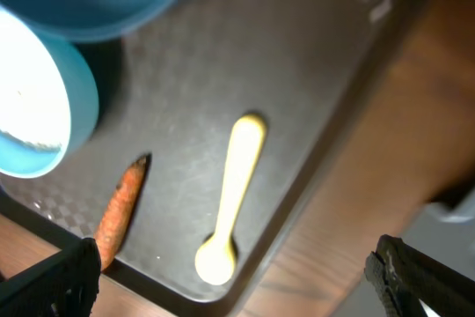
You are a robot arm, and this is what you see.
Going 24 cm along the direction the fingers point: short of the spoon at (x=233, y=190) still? No.
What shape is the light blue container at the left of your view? It is rounded, like a bowl or a cup.
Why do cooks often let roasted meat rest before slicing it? Resting helps the meat keep its juices when it is cut.
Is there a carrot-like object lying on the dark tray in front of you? Yes, there is.
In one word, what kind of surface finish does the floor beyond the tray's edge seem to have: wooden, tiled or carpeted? Wooden
